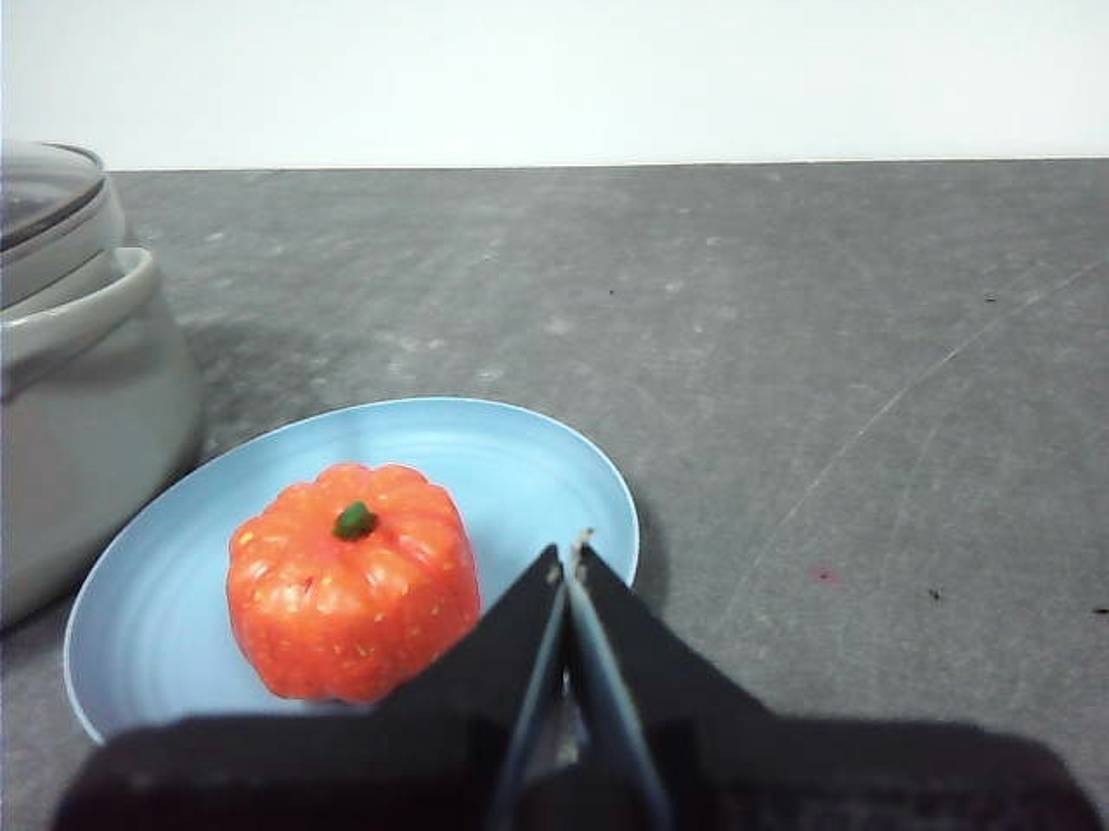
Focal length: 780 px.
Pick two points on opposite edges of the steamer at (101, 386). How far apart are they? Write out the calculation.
Actual size ≈ 16.3 cm
Edges: (101, 161), (101, 549)
Size in the image = 549 − 161 = 388 px
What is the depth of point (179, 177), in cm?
85.9
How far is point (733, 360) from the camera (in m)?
0.423
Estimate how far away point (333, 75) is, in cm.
78.4
